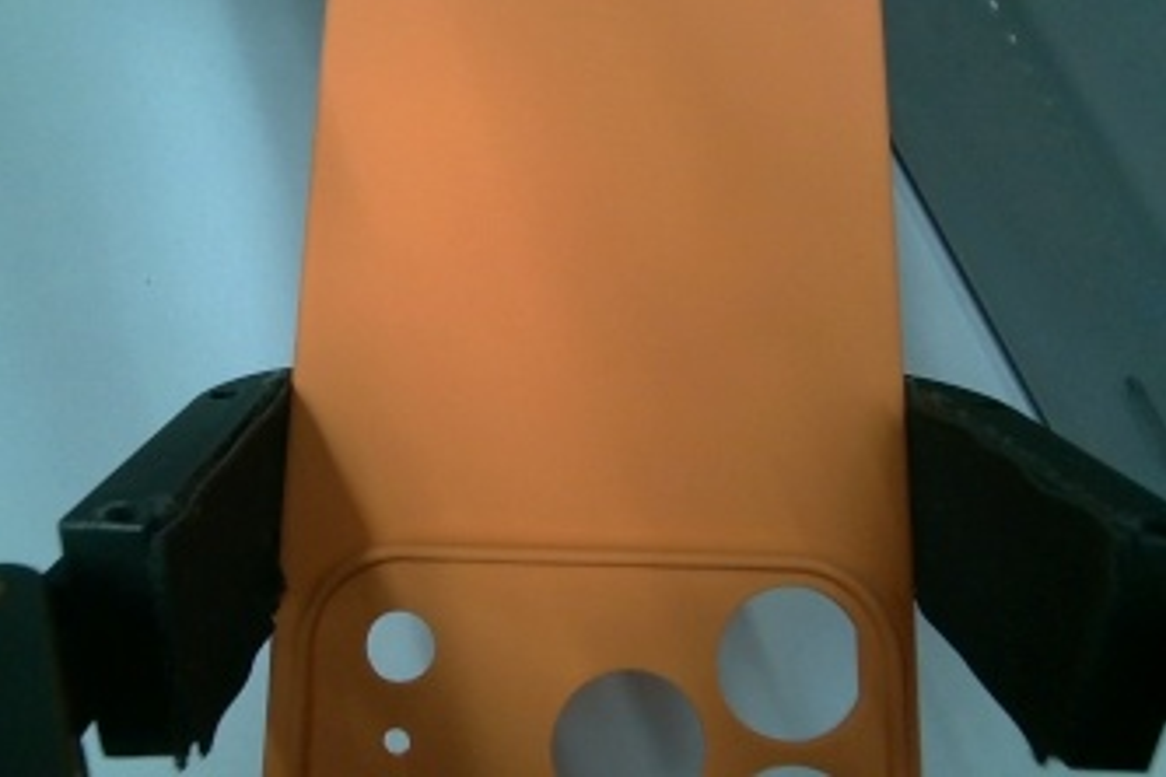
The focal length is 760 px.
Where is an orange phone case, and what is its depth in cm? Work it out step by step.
Pixel: (600, 449)
Edge pixels: (299, 357), (898, 357)
Span in pixels = 898 - 299 = 599 px
True span ≈ 6.4 cm
Distance from the camera = focal length · true span / span in pixels = 760 · 6.4 / 599 = 8.1 cm
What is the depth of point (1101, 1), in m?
0.16
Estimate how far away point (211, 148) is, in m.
0.16
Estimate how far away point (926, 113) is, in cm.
15.4
